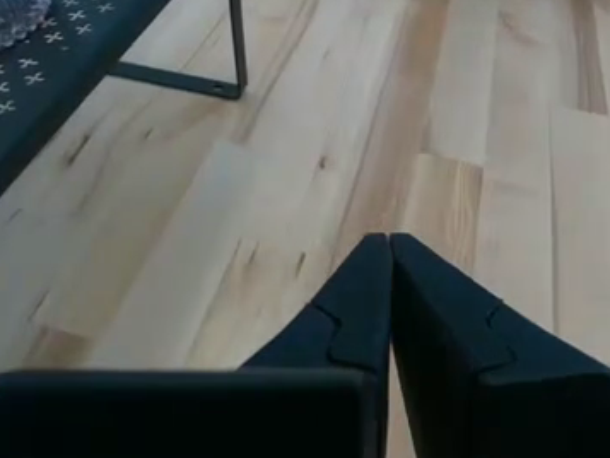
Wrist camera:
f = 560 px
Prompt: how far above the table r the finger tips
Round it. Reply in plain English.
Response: The drop is 18 centimeters.

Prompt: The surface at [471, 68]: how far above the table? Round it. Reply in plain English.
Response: It's 0 centimeters up.

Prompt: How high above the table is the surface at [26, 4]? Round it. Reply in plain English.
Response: Its height is 15 centimeters.

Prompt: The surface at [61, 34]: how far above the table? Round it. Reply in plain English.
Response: Its height is 14 centimeters.

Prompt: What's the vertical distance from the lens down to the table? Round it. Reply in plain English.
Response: The camera is at 27 centimeters.

